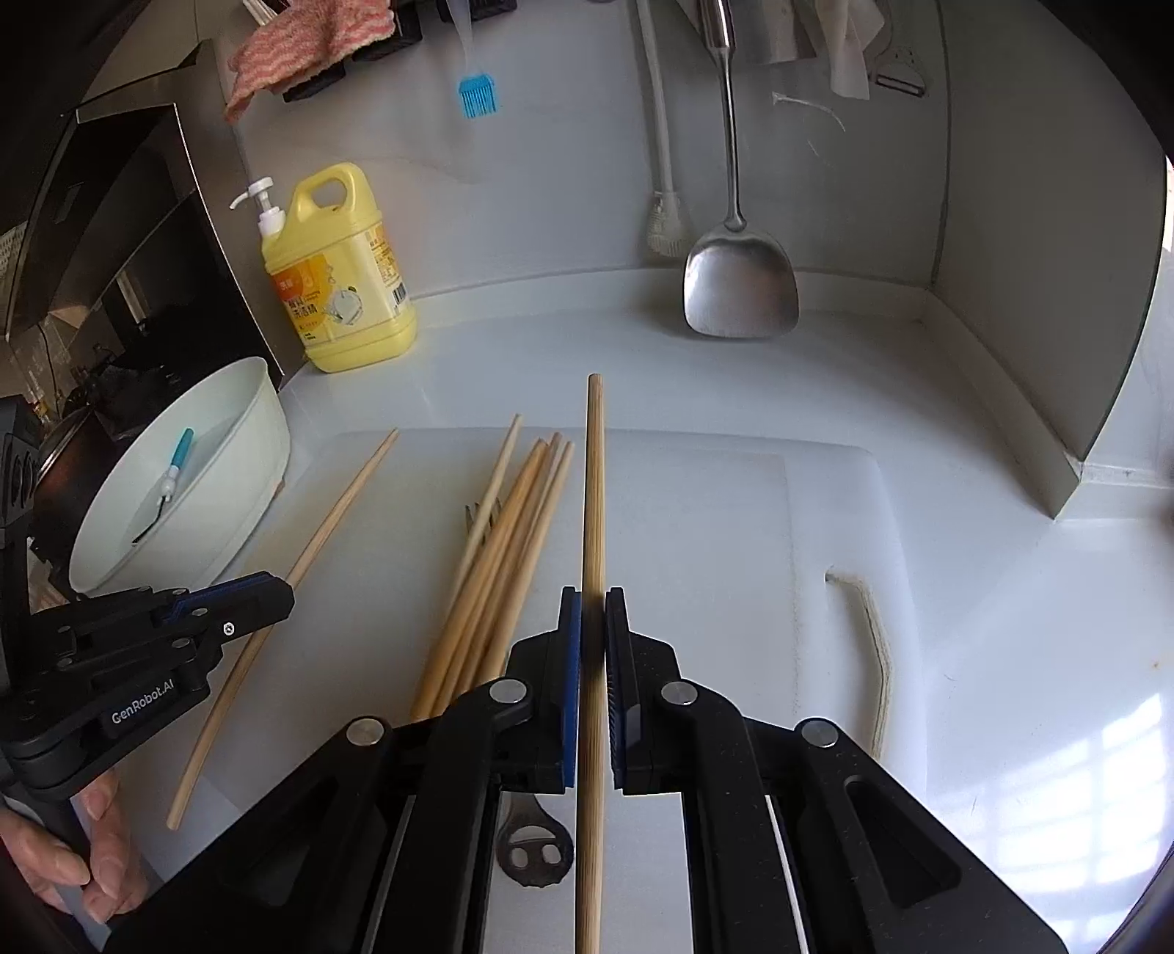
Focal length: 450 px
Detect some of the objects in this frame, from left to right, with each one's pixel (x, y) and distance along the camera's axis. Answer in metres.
1. yellow dish soap bottle: [334, 270], 0.339 m
2. white cleaning brush: [669, 233], 0.346 m
3. white cutting board: [723, 551], 0.202 m
4. metal spatula: [739, 282], 0.309 m

